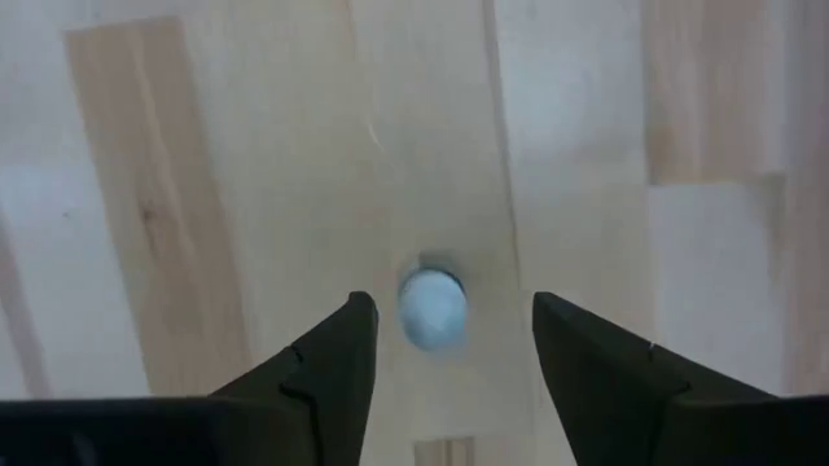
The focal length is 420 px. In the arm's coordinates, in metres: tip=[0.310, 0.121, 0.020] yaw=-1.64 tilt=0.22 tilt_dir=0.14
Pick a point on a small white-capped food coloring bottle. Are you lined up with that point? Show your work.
Small white-capped food coloring bottle: at (431, 308)
Where the gripper would land: (455, 306)
Error right in the picture: about -0.007 m
Error up in the picture: about 0.000 m
Picture right, in the arm's axes = (cos(yaw), sin(yaw)) = (cos(-1.64), sin(-1.64)) = (-0.069, -0.998)
Picture up, in the arm's axes = (-sin(yaw), cos(yaw)) = (0.998, -0.069)
Move = error right * picture right + error up * picture up = -0.007 * (-0.069, -0.998) + 0.000 * (0.998, -0.069) = (0.000, 0.007) m
New position = tip + move = (0.310, 0.121) + (0.000, 0.007) = (0.310, 0.128) m
Distance to move = sqrt(0.000^2 + 0.007^2) = 0.007 m
Lined up (within 0.02 m)? 0.007 < 0.02, so yes
